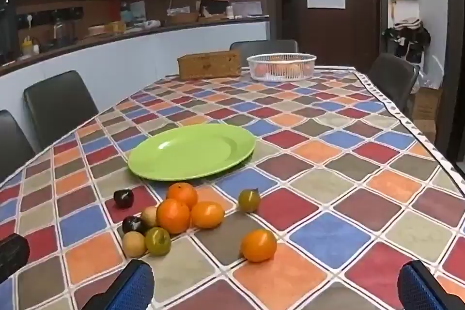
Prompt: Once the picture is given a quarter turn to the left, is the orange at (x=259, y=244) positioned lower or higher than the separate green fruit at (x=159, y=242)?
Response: Higher.

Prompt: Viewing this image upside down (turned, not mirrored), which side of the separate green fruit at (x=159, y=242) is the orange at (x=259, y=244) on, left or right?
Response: Left.

